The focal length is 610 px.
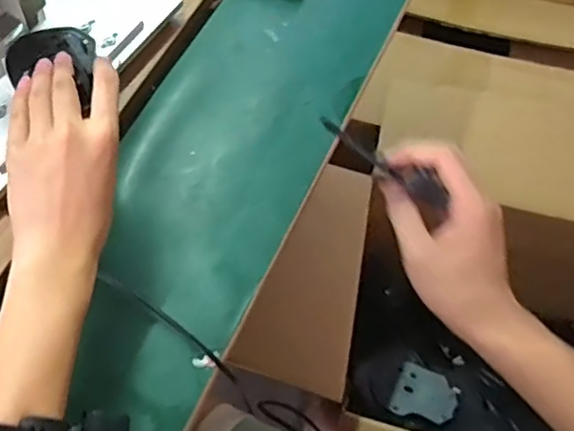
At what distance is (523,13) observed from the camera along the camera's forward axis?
1169 mm

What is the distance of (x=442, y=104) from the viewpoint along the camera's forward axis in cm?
111.2

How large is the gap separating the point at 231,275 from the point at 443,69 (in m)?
0.708

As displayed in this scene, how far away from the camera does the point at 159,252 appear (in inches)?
20.52

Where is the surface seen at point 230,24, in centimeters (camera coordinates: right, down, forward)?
(-6.1, -20.7, 63.6)

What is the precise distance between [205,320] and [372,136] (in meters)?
0.595

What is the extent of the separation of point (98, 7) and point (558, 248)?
2.618ft

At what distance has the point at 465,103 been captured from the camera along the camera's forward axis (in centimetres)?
110.7

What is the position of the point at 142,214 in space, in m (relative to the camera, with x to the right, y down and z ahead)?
(-0.131, -0.001, 0.534)

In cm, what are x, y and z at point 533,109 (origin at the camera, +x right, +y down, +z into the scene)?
(38.2, -17.9, 108.2)

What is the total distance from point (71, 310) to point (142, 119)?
0.829 feet

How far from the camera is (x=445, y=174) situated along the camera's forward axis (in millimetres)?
472

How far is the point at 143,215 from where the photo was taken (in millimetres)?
534

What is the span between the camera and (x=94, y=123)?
15.26 inches

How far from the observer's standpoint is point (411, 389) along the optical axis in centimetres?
94.9

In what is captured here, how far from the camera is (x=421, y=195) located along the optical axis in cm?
47.6

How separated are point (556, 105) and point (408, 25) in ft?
0.842

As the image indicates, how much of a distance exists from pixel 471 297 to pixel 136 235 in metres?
0.262
